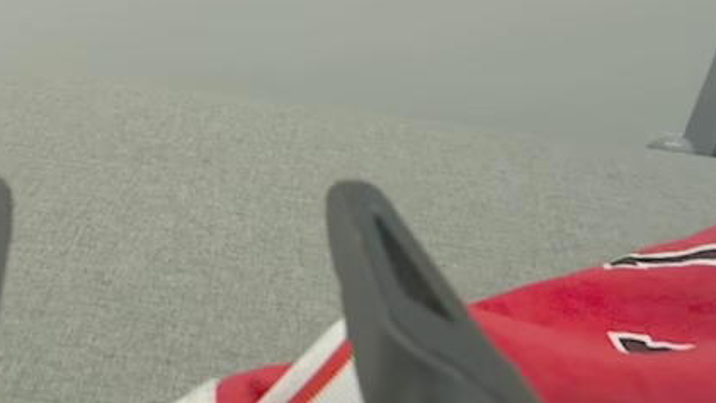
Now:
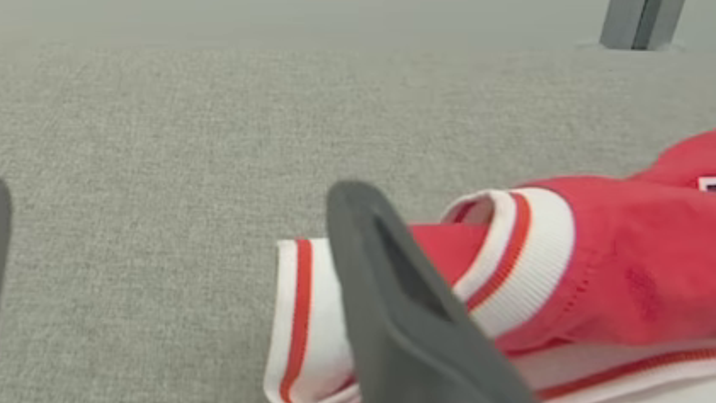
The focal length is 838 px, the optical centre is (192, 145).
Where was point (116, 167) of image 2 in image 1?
[199, 246]
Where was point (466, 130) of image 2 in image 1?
[575, 242]
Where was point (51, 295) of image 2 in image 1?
[129, 392]
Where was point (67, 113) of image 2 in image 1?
[145, 175]
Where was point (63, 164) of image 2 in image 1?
[142, 235]
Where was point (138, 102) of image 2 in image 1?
[221, 171]
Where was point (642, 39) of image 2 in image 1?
out of view
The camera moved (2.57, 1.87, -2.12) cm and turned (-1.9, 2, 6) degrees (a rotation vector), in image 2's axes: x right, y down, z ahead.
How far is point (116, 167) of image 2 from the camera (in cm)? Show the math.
Same point in image 1: (199, 246)
Lens distortion: small
Corrected for the turn = (199, 246) rotated by (1.9, -2, -6) degrees = (179, 218)
Shift in x = 179 - 116 = 63 px
Pixels from centre = 179 - 192 = -13 px
Depth = (focal length · move right - pixels from centre · move ahead) / shift = (838 · 2.57 - (-13) · (-2.12)) / 63 = (2153.66 - 27.56) / 63 = 2126.1 / 63 = 33.7 cm
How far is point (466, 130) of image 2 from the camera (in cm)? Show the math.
Same point in image 1: (575, 242)
Lens distortion: small
Corrected for the turn = (575, 242) rotated by (1.9, -2, -6) degrees = (546, 174)
Shift in x = 546 - 466 = 80 px
Pixels from centre = 546 - 192 = 354 px
Depth = (focal length · move right - pixels from centre · move ahead) / shift = (838 · 2.57 - 354 · (-2.12)) / 80 = (2153.66 - (-750.48)) / 80 = 2904.14 / 80 = 36.3 cm
